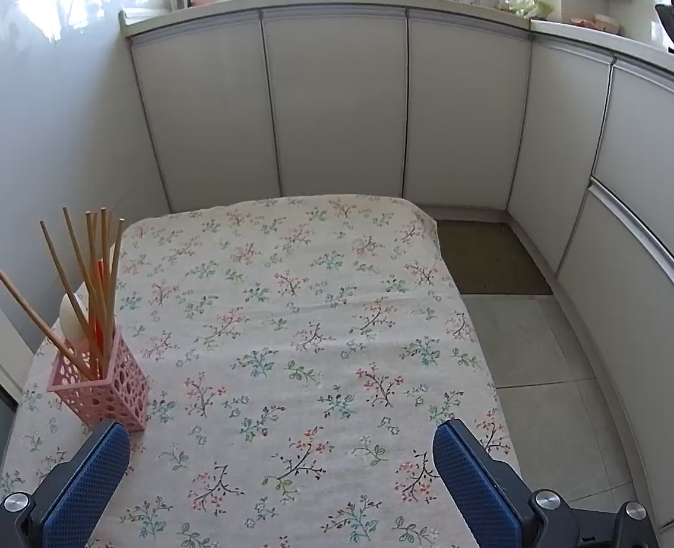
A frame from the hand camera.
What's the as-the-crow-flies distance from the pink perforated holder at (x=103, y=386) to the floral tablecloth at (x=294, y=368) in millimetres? about 217 mm
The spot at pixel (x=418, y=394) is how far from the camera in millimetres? about 386 mm
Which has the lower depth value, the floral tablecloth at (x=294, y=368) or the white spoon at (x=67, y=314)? the white spoon
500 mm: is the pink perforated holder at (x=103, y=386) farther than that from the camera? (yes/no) no
